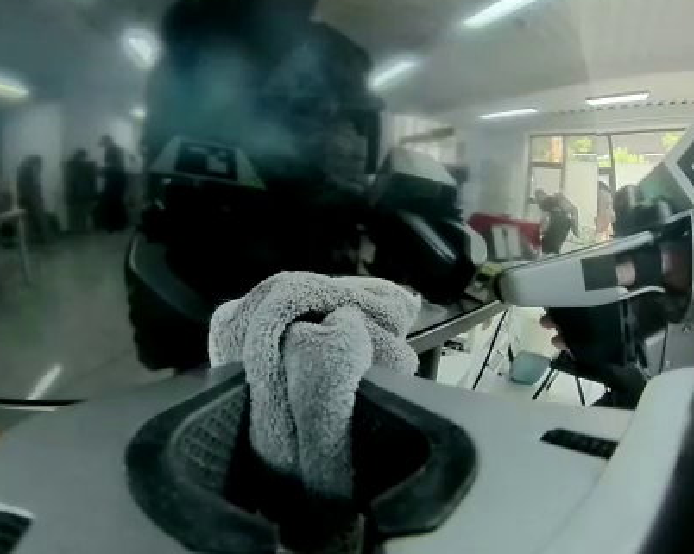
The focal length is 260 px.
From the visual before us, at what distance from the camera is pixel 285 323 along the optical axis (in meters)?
0.095

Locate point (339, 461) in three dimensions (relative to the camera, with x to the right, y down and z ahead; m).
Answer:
(-0.001, 0.072, 0.095)

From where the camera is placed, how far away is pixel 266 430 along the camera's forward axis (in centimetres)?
9.4

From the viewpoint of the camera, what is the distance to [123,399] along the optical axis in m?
0.063

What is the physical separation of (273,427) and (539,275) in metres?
0.188

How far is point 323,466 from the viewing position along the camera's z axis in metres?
0.094

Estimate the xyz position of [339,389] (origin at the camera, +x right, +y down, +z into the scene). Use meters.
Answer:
(-0.002, 0.039, 0.091)

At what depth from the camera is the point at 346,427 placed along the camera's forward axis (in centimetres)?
9.3

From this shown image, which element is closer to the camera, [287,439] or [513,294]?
[287,439]

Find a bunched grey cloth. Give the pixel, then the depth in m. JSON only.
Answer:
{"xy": [306, 347], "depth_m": 0.090}

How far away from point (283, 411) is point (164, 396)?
44 mm

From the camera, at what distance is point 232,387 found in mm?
88

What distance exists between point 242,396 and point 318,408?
0.029 metres

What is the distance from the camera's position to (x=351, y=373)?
9.2 centimetres

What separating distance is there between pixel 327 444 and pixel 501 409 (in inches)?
2.35

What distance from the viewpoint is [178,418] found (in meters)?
0.063
